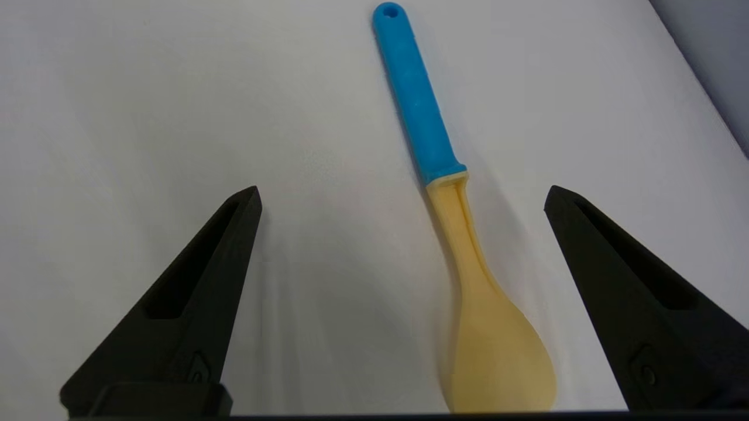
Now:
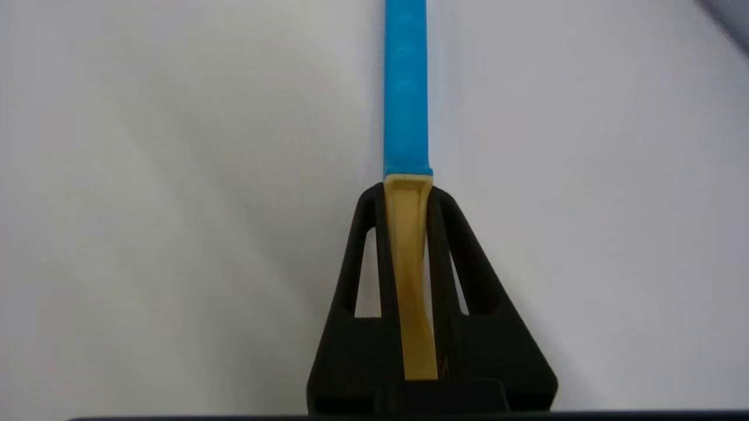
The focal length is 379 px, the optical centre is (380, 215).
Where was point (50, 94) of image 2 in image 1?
[128, 56]
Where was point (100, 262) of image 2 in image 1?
[161, 225]
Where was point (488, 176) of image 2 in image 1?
[521, 192]
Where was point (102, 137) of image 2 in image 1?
[175, 105]
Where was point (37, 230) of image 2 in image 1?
[99, 186]
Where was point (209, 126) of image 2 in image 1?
[282, 110]
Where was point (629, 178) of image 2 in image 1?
[630, 210]
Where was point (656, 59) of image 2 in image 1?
[658, 115]
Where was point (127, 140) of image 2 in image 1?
[200, 112]
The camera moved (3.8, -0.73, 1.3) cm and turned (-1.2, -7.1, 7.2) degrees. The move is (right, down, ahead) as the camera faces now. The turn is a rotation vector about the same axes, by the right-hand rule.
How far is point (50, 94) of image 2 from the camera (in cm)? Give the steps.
In image 1: (128, 56)
Lens distortion: small
Without the rotation = (128, 56) rotated by (1.2, 7.1, -7.2) degrees = (172, 87)
Disparity in x = 172 - 50 = 122 px
Pixels from centre = 172 - 380 = -208 px
Depth = (focal length * move right - pixels from centre * move ahead) / disparity = (379 * 3.8 - (-208) * 1.3) / 122 = (1440.2 - (-270.4)) / 122 = 1710.6 / 122 = 14.0 cm
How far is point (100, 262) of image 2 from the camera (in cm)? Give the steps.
In image 1: (161, 225)
Lens distortion: small
Without the rotation = (161, 225) rotated by (1.2, 7.1, -7.2) degrees = (222, 240)
Disparity in x = 222 - 100 = 122 px
Pixels from centre = 222 - 380 = -158 px
Depth = (focal length * move right - pixels from centre * move ahead) / disparity = (379 * 3.8 - (-158) * 1.3) / 122 = (1440.2 - (-205.4)) / 122 = 1645.6 / 122 = 13.5 cm
